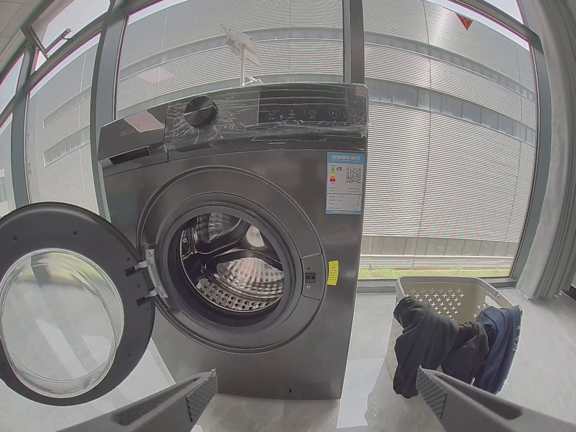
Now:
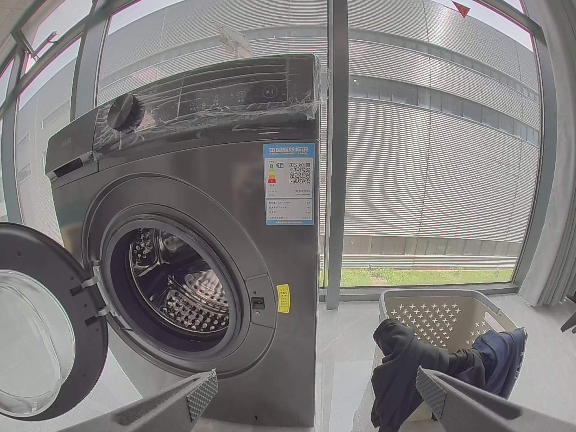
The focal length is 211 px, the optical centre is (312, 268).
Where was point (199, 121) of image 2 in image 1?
[277, 129]
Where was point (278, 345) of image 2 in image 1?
[322, 315]
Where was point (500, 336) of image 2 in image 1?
[499, 311]
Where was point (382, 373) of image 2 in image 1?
[404, 341]
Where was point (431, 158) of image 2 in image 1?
[431, 159]
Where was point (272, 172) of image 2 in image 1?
[333, 173]
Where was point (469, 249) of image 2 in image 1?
[469, 245]
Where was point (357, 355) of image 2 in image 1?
[371, 339]
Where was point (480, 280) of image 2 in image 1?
[480, 276]
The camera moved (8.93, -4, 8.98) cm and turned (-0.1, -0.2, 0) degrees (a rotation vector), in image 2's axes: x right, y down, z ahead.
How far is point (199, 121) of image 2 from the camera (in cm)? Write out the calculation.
In image 1: (277, 129)
Lens distortion: too large to triangulate
Depth by eye ≈ 22.2 cm
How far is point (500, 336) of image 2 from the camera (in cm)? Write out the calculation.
In image 1: (499, 311)
Lens distortion: too large to triangulate
Depth by eye ≈ 38.2 cm
